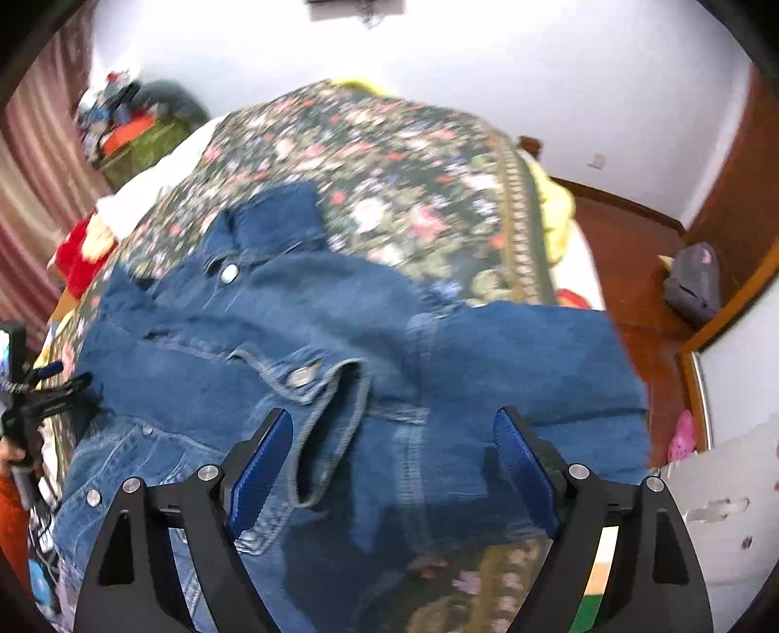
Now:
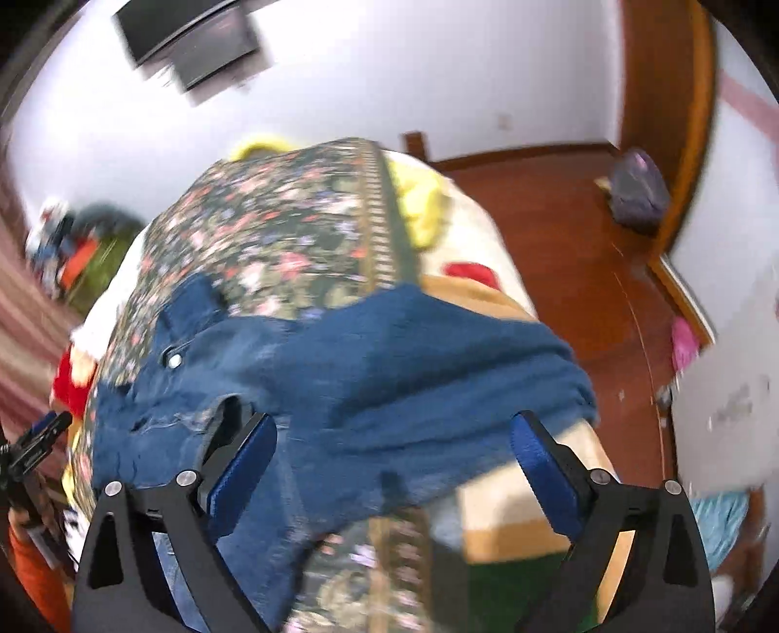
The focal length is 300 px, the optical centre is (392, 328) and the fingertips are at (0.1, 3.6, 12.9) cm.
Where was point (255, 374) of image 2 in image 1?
[375, 338]
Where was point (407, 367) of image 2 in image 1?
[586, 397]
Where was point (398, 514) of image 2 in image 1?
[518, 543]
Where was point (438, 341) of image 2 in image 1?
[612, 379]
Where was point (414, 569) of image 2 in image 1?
[513, 598]
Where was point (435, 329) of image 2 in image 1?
[611, 367]
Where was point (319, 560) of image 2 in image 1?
[414, 584]
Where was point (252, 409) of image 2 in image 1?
[370, 384]
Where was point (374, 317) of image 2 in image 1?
[571, 333]
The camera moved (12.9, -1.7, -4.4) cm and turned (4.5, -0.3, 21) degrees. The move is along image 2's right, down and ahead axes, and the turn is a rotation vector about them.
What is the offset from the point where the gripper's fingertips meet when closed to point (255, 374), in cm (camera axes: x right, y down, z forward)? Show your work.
In image 1: (375, 338)
Lens distortion: too large to triangulate
Estimated depth ≈ 25.3 cm
Right of the camera ≈ -12.6 cm
Down from the camera ≈ 4.2 cm
From the fingertips = (right, down, depth) - fingertips = (-12.6, 4.2, 25.3) - (0.1, 3.6, 12.9) = (-12.7, 0.6, 12.4) cm
Between the fingers? no
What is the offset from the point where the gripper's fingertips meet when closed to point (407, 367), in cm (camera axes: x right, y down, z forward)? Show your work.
In image 1: (586, 397)
Lens distortion: too large to triangulate
Estimated depth ≈ 21.4 cm
Right of the camera = (x - centre x) × depth / focal length = (407 - 392) × 21.4 / 300 = 1.1 cm
Down from the camera = (y - centre y) × depth / focal length = (367 - 328) × 21.4 / 300 = 2.8 cm
From the fingertips = (right, down, depth) - fingertips = (1.1, 2.8, 21.4) - (0.1, 3.6, 12.9) = (1.0, -0.8, 8.5) cm
Between the fingers? no
